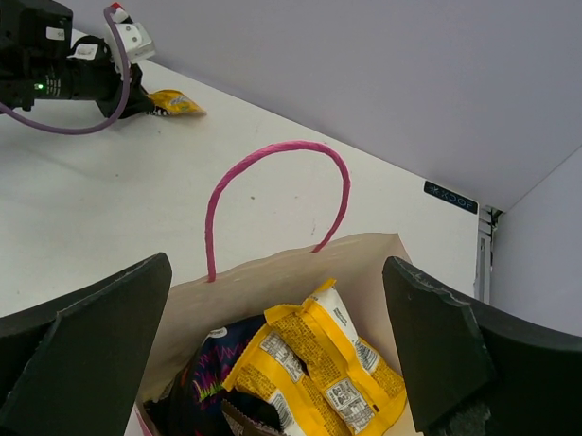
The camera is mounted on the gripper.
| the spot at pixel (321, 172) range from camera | 27 inches. |
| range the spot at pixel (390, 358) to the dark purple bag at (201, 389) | 6 inches. |
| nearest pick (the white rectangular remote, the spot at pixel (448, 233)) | No white rectangular remote in view. |
